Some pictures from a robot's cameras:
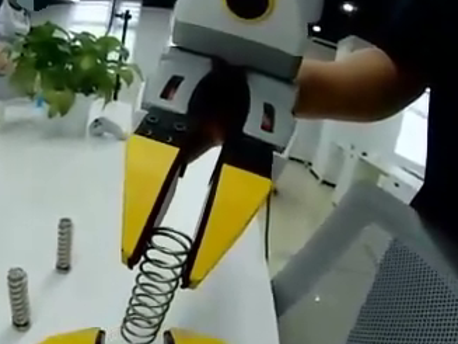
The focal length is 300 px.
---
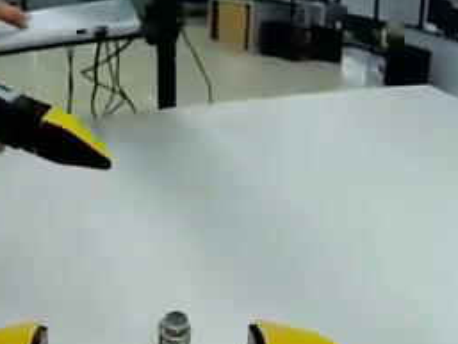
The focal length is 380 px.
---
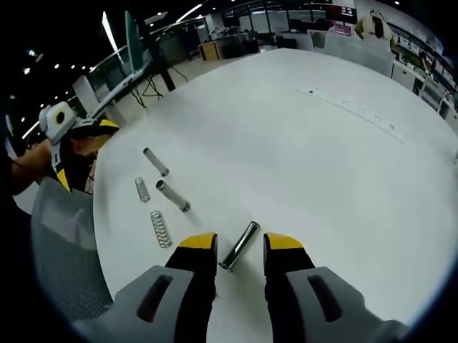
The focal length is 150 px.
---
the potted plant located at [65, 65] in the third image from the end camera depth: 66.3 centimetres
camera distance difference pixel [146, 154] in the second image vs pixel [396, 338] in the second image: 21.9 centimetres
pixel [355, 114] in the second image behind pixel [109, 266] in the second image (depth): 39.4 centimetres
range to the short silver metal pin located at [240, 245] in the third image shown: 13.8 centimetres
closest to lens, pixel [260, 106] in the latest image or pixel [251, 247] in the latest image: pixel [251, 247] in the latest image
